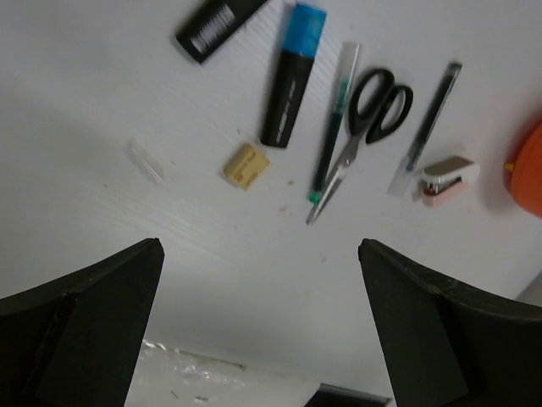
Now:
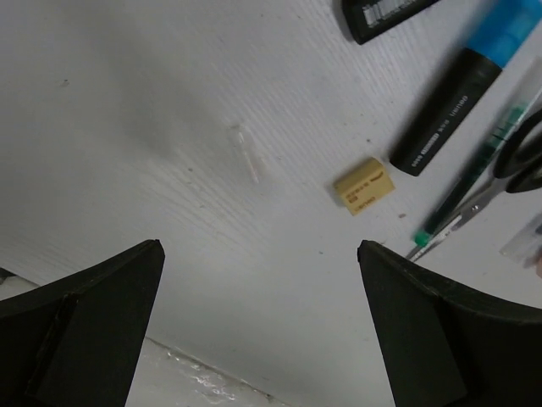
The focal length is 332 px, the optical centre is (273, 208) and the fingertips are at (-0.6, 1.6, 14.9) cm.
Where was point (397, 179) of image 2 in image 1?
[271, 154]
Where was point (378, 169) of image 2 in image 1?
[250, 150]
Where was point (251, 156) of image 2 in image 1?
[148, 164]
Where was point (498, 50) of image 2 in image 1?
[305, 46]
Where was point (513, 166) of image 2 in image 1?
[360, 123]
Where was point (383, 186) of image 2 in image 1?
[260, 163]
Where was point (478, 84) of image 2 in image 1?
[301, 73]
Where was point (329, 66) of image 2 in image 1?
[186, 86]
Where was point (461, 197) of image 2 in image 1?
[330, 156]
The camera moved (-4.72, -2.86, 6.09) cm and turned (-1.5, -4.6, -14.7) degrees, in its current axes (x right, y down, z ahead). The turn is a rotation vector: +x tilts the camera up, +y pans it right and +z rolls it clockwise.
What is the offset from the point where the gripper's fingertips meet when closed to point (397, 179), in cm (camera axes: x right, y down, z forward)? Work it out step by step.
Match in image 1: (271, 154)
Lens distortion: small
Corrected for the turn = (271, 154) rotated by (1.5, 4.6, 14.7) degrees = (312, 150)
Disparity in x = 312 - 397 = -85 px
Pixels from centre = 312 - 273 = 39 px
Depth = (focal length * move right - pixels from centre * move ahead) / disparity = (332 * (-4.72) - 39 * 6.09) / (-85) = (-1567.04 - 237.51) / (-85) = -1804.55 / (-85) = 21.2 cm
Right of the camera = (x - centre x) * depth / focal length = (397 - 273) * 21.2 / 332 = 7.9 cm
Down from the camera = (y - centre y) * depth / focal length = (179 - 208) * 21.2 / 332 = -1.9 cm
From the fingertips = (right, down, depth) - fingertips = (7.9, -1.9, 21.2) - (-0.6, 1.6, 14.9) = (8.5, -3.5, 6.3) cm
Would the fingertips close on that exact spot? no
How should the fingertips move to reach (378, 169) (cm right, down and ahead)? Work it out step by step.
Match in image 1: (250, 150)
Lens distortion: small
Corrected for the turn = (250, 150) rotated by (1.5, 4.6, 14.7) degrees = (293, 141)
Disparity in x = 293 - 378 = -85 px
Pixels from centre = 293 - 273 = 20 px
Depth = (focal length * move right - pixels from centre * move ahead) / disparity = (332 * (-4.72) - 20 * 6.09) / (-85) = (-1567.04 - 121.8) / (-85) = -1688.84 / (-85) = 19.9 cm
Right of the camera = (x - centre x) * depth / focal length = (378 - 273) * 19.9 / 332 = 6.3 cm
Down from the camera = (y - centre y) * depth / focal length = (169 - 208) * 19.9 / 332 = -2.3 cm
From the fingertips = (right, down, depth) - fingertips = (6.3, -2.3, 19.9) - (-0.6, 1.6, 14.9) = (6.9, -3.9, 5.0) cm
Would the fingertips close on that exact spot? no
